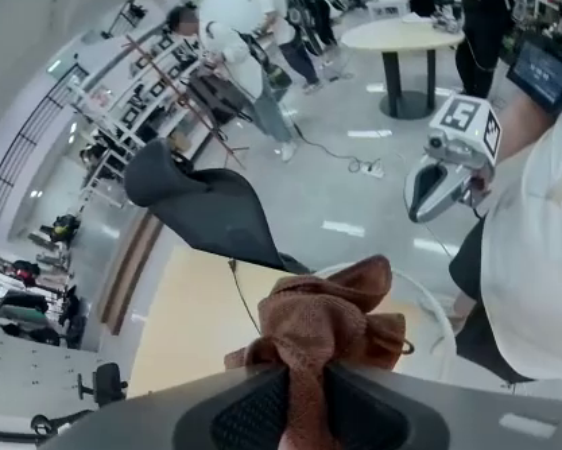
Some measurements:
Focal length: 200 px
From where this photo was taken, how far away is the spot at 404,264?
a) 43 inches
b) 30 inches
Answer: a) 43 inches
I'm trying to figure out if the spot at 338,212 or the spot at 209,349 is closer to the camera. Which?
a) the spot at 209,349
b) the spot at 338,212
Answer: a) the spot at 209,349
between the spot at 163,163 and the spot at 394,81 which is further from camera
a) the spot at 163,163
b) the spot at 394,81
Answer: b) the spot at 394,81
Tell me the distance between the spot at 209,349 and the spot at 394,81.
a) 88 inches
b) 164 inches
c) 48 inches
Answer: a) 88 inches
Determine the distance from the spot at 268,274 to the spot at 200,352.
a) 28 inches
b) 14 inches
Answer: b) 14 inches
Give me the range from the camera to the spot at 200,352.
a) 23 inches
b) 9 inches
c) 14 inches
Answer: a) 23 inches
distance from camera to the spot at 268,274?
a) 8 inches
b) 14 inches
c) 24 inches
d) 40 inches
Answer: c) 24 inches
